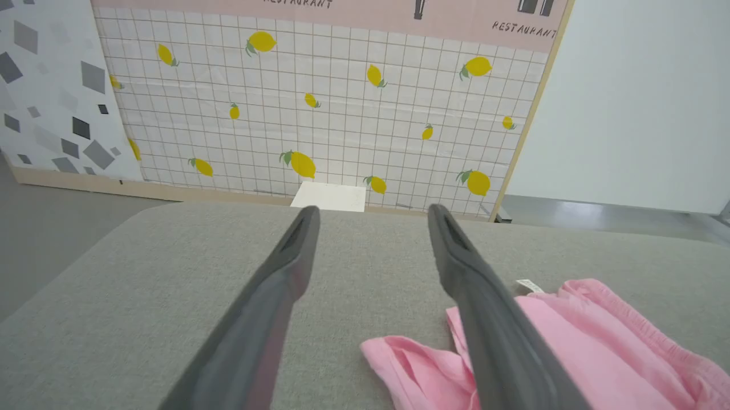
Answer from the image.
Check if the spot at pixel (527,73) is closer to camera than the spot at pixel (195,370). True or false?
False.
From this vantage point, how far off is the spot at pixel (520,32) in cm? Tell me briefly.
That's 70.8 centimetres.
Which is nearer in depth, the spot at pixel (301,113) or the spot at pixel (421,288)? Tell me briefly.
It looks like the spot at pixel (421,288) is nearer.
